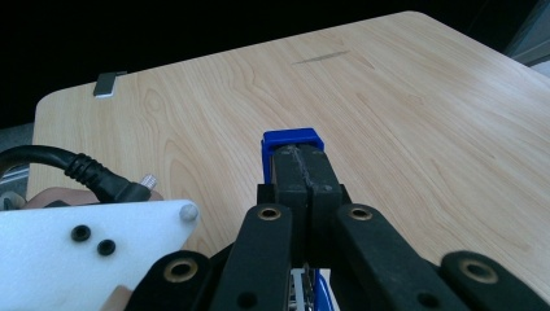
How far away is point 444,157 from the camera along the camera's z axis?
0.274 metres

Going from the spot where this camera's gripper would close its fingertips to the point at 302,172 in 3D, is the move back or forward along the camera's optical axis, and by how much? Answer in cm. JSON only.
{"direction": "back", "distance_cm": 2.5}

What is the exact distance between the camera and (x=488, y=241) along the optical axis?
0.218 metres

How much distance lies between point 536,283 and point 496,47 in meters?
1.352

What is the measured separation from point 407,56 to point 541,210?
249mm

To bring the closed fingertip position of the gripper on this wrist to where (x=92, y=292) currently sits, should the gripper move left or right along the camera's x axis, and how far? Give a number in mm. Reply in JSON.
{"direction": "left", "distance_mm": 52}

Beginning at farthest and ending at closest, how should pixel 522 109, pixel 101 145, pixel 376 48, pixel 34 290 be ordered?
pixel 376 48
pixel 522 109
pixel 101 145
pixel 34 290

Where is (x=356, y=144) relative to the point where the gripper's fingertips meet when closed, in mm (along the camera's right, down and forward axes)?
(74, -17, 173)

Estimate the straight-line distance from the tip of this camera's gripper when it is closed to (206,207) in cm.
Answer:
14.6

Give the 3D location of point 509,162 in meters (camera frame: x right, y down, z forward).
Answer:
(0.227, 0.007, 0.271)

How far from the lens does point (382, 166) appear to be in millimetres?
267

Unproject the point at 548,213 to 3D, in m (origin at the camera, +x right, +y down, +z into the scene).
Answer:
(0.229, 0.049, 0.235)

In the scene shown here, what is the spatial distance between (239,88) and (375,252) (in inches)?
12.29

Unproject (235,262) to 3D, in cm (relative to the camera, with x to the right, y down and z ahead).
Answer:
(-0.8, 2.1, 5.5)

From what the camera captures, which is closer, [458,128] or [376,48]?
[458,128]

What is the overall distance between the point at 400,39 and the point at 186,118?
34.2 centimetres

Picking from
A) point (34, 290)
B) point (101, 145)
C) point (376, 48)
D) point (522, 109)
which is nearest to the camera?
point (34, 290)

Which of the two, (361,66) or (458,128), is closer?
(458,128)

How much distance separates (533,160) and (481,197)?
84 millimetres

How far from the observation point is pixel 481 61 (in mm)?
388

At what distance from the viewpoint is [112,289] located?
0.226ft

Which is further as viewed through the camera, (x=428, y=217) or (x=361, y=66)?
(x=361, y=66)

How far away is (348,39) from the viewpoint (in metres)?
0.428

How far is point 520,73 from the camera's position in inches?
14.52

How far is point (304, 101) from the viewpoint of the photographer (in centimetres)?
33.0

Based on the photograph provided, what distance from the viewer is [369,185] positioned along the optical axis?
252 mm

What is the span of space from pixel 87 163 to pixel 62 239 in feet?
0.109
